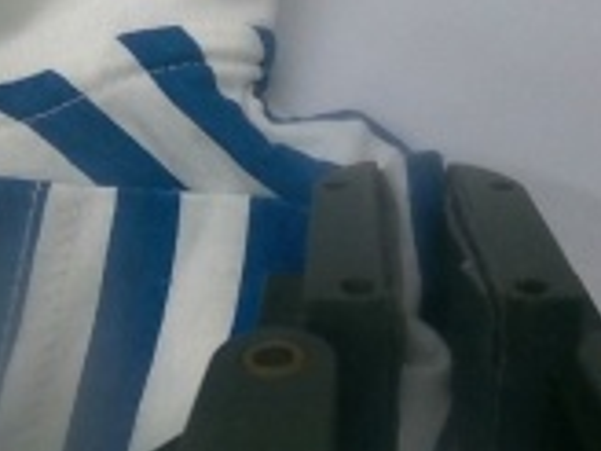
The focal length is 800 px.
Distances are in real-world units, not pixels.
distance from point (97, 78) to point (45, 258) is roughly 0.027 m
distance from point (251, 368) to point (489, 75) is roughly 0.075 m
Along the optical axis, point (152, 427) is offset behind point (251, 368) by 0.021 m.
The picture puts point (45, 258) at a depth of 0.093 m.
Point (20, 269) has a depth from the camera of 0.093 m.
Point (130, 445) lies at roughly 0.088 m from the camera.
